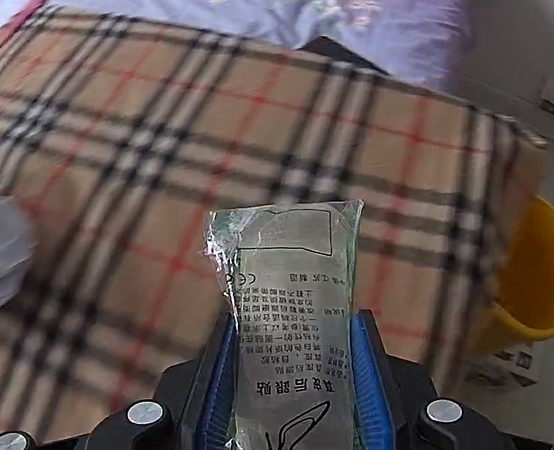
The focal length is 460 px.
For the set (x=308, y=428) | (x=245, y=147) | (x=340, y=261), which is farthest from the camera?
(x=245, y=147)

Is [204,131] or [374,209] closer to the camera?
[374,209]

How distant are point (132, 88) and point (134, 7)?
1.897ft

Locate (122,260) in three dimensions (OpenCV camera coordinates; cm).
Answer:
(-7.0, 1.6, 19.9)

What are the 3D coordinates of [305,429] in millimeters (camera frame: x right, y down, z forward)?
(7, 52, 107)

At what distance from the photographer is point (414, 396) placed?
86 millimetres

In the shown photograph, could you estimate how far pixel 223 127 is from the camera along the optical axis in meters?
0.234

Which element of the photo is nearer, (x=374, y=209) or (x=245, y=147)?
(x=374, y=209)

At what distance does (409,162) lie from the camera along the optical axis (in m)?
0.219

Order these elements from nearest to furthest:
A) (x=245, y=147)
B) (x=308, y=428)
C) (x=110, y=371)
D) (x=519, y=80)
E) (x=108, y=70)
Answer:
(x=308, y=428) < (x=110, y=371) < (x=245, y=147) < (x=108, y=70) < (x=519, y=80)

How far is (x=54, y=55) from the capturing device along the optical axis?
0.915 ft

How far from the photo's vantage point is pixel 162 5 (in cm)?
71.1

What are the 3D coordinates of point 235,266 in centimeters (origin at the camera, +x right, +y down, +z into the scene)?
(-1.2, 1.2, 12.8)

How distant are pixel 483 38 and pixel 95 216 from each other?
1.153 m

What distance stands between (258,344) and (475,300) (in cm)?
11.3

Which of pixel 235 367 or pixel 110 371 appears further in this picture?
pixel 110 371

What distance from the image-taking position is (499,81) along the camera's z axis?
3.707 feet

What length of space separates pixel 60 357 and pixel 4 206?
7.6 centimetres

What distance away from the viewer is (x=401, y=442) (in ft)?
0.240

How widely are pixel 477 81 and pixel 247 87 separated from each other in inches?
44.70

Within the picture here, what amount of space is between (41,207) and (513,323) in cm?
56.0

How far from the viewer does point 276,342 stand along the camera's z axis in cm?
11.8

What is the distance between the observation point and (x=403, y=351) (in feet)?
0.570
